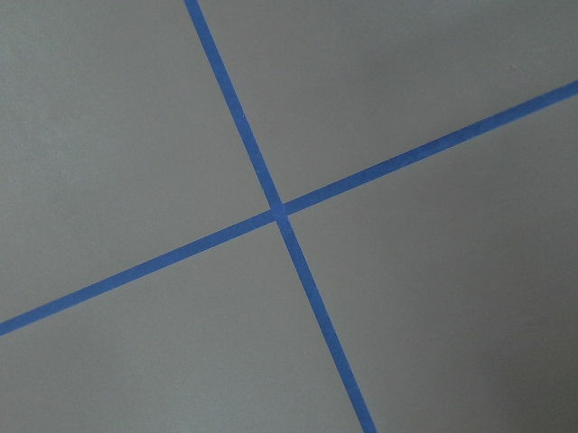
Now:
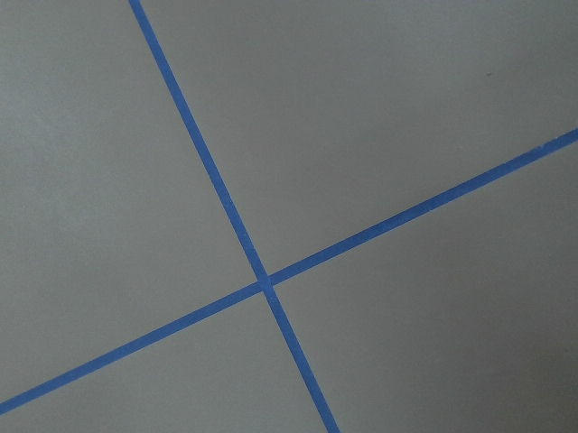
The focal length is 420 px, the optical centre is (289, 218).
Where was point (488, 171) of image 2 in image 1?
[542, 95]
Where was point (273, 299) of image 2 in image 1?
[287, 230]
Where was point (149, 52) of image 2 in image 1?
out of view
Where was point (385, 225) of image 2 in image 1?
[420, 151]
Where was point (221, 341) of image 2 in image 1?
[226, 275]
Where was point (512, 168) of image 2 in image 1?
[570, 92]
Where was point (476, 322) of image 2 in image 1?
[515, 265]
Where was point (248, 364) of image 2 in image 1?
[256, 302]
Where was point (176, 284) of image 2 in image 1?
[177, 209]
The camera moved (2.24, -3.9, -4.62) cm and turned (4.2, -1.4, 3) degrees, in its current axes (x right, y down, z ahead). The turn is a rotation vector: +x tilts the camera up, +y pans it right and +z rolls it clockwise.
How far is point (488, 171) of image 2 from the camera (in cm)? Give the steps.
In image 1: (542, 95)
Lens distortion: small
Without the rotation = (542, 95) rotated by (-4.2, 1.4, -3) degrees = (545, 113)
Parallax in y = 113 - 171 = -58 px
Pixels from centre = 113 - 218 = -105 px
Depth = (focal length × move down - pixels from centre × move ahead) / parallax = (420 × (-3.9) - (-105) × (-4.62)) / (-58) = (-1638 - 485.1) / (-58) = -2123.1 / (-58) = 36.6 cm
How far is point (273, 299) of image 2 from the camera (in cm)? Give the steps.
In image 1: (287, 230)
Lens distortion: small
Without the rotation = (287, 230) rotated by (-4.2, 1.4, -3) degrees = (299, 261)
Parallax in y = 261 - 299 = -38 px
Pixels from centre = 261 - 218 = 43 px
Depth = (focal length × move down - pixels from centre × move ahead) / parallax = (420 × (-3.9) - 43 × (-4.62)) / (-38) = (-1638 - (-198.66)) / (-38) = -1439.34 / (-38) = 37.9 cm
